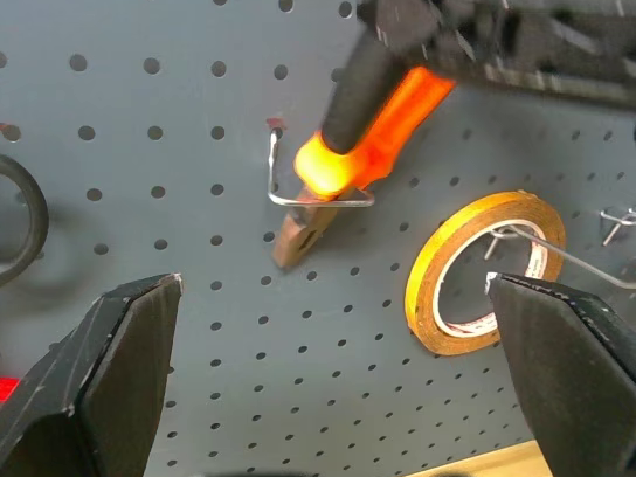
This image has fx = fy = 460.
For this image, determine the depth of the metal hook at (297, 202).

~18.6 cm

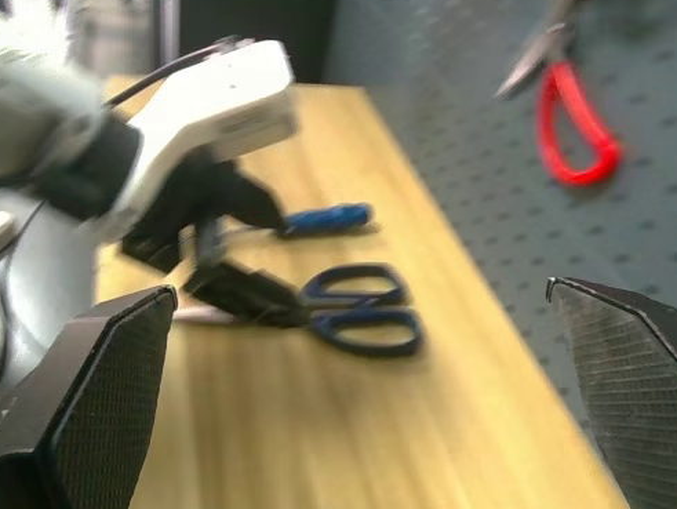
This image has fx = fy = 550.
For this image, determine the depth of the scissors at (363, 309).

~38.5 cm

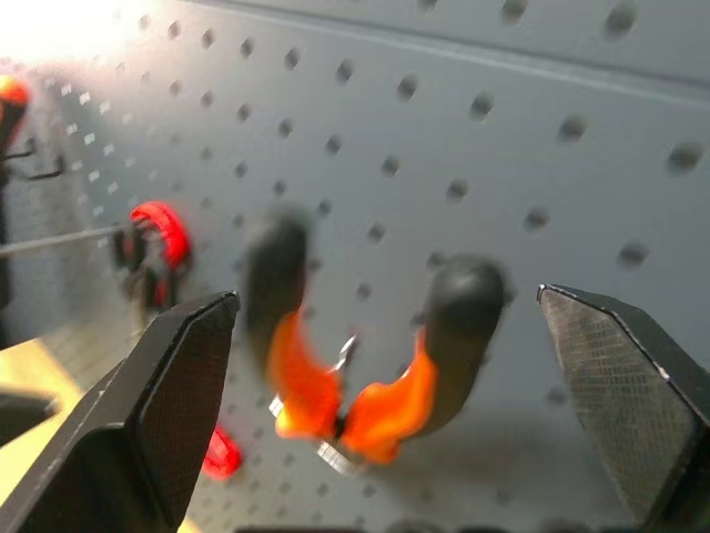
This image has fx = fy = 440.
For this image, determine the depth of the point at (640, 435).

~6.8 cm

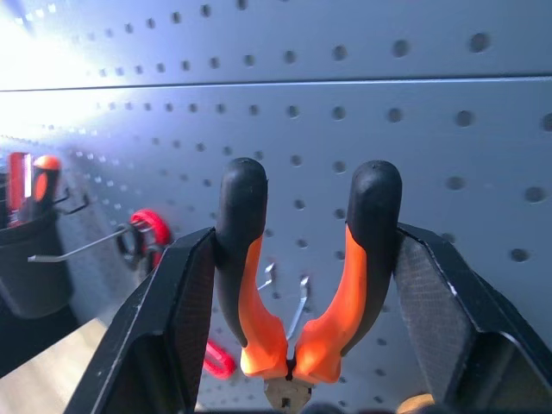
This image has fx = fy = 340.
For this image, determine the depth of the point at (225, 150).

~19.5 cm

